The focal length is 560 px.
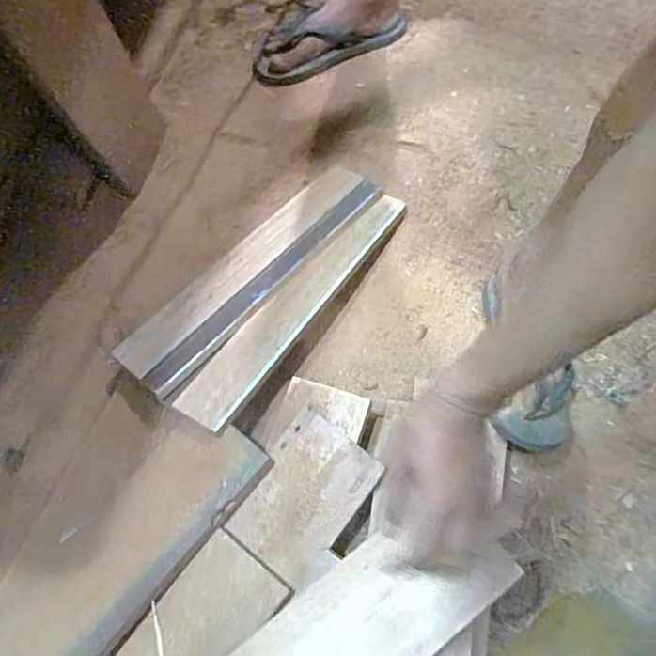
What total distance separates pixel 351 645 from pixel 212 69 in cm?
87.2

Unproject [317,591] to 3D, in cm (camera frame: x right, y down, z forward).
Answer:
(-1.1, 27.4, 58.7)

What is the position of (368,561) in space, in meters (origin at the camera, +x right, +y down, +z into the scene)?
(0.042, 0.241, 0.581)

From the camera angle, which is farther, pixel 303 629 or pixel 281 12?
pixel 281 12

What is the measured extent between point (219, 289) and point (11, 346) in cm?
28.3

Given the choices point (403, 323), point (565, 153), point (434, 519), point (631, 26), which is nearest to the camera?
point (434, 519)

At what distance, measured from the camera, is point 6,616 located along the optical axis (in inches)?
24.72

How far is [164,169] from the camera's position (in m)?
0.874

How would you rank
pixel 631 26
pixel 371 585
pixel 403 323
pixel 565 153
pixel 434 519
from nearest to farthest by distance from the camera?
pixel 434 519 → pixel 371 585 → pixel 403 323 → pixel 565 153 → pixel 631 26

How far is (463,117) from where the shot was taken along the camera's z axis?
3.063 ft

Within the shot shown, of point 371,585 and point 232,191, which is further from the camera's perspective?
point 232,191

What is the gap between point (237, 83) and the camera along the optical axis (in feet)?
3.140

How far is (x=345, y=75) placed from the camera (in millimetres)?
978

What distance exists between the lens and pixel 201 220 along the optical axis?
85.6cm

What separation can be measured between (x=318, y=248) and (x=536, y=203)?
13.89 inches

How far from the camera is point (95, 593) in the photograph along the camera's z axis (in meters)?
0.629

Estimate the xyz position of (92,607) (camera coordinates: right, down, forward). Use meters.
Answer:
(-0.258, 0.307, 0.619)

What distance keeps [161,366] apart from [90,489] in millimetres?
176

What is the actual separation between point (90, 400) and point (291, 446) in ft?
0.967

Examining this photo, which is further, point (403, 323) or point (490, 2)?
point (490, 2)

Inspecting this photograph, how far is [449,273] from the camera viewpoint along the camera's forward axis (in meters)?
0.842

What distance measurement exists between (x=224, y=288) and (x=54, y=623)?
1.451 feet

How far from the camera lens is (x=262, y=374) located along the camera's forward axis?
712 mm
